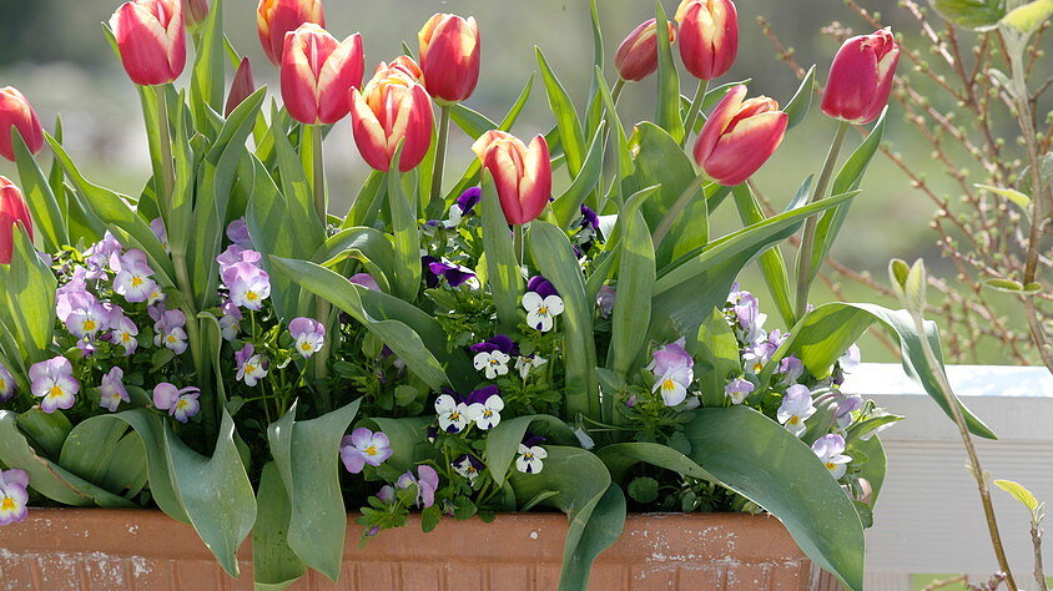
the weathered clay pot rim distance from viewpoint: 1.25 meters
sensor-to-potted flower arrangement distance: 1.25 meters
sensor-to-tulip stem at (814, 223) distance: 1.29 meters
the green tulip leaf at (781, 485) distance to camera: 1.21 meters
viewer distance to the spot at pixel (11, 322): 1.27 meters
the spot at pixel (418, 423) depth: 1.25 meters
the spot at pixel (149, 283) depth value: 1.26 meters
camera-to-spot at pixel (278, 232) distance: 1.28 meters
